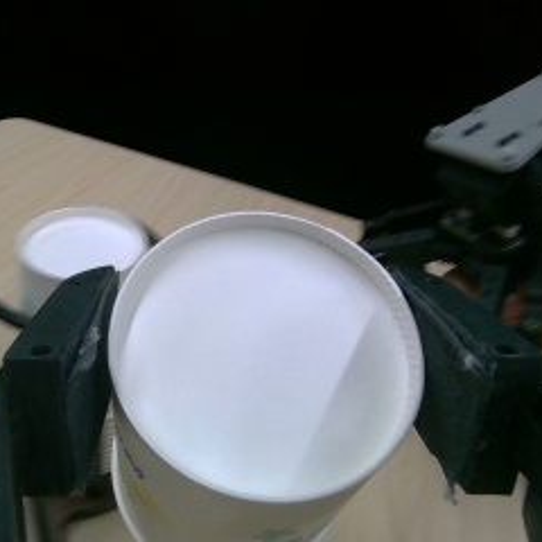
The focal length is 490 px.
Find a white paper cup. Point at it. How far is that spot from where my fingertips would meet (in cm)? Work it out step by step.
Where the fingertips would meet: at (245, 303), depth: about 11.4 cm
White paper cup: at (267, 353), depth: about 8.2 cm
Ahead = object depth - fingertip depth = 8.2 - 11.4 = -3.2 cm
Right of the fingertips: about 0.1 cm
Down from the fingertips: about 0.6 cm
Total distance = sqrt(ahead^2 + right^2 + down^2) = sqrt((-3.2)^2 + 0.1^2 + 0.6^2) = 3.3 cm
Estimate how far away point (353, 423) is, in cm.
7.7
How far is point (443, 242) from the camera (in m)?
0.288
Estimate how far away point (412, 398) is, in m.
0.076
